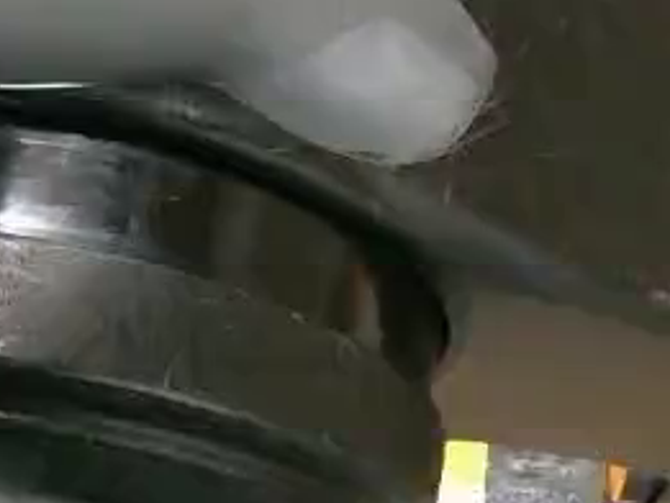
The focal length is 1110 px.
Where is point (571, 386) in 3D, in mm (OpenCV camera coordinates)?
(47, 27, 217)

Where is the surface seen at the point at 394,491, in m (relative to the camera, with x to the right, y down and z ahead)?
(0.009, 0.035, 0.159)

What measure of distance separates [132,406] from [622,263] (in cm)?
8.9

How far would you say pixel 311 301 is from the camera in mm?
158

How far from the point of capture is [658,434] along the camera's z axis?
241 millimetres

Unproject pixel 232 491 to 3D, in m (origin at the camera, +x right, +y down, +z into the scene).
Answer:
(-0.013, 0.032, 0.150)

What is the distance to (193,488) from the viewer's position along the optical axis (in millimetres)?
149

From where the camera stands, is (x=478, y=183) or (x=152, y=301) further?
(x=478, y=183)

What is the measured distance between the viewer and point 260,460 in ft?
0.483

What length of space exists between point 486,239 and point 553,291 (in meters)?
0.017

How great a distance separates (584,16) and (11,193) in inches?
4.14

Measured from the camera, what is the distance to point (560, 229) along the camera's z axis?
180 mm

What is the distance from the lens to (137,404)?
0.139 metres

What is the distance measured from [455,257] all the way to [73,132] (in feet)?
0.194

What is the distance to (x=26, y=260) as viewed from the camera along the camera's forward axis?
0.457ft

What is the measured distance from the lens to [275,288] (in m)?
0.154

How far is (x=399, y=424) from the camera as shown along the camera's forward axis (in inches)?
6.28

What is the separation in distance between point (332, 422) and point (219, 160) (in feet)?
0.124

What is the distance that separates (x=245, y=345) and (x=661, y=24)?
0.113 m
